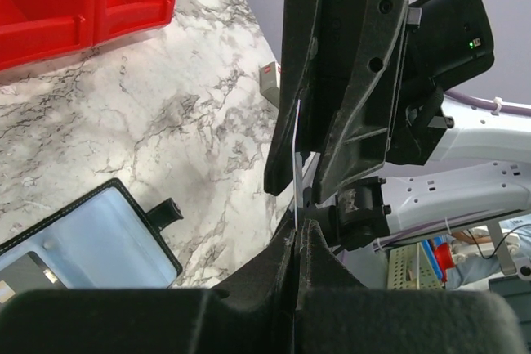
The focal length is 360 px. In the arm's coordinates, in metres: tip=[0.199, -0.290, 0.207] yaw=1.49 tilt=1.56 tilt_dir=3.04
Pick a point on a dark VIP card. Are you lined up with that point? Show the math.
Dark VIP card: at (28, 275)
Spot straight below the gripper: (38, 310)
Offset right in the picture: about -0.017 m
Offset up in the picture: about 0.015 m
Picture right, in the arm's axes = (cos(yaw), sin(yaw)) = (cos(1.49), sin(1.49)) = (0.081, 0.997)
Picture up, in the arm's axes = (-sin(yaw), cos(yaw)) = (-0.997, 0.081)
Move = offset right * picture right + offset up * picture up = -0.017 * (0.081, 0.997) + 0.015 * (-0.997, 0.081) = (-0.016, -0.016) m
New position = tip + move = (0.199, -0.290) + (-0.016, -0.016) = (0.183, -0.306) m
Distance to move = sqrt((-0.016)^2 + (-0.016)^2) = 0.023 m
Lined up (within 0.02 m)? 0.023 >= 0.02, so no
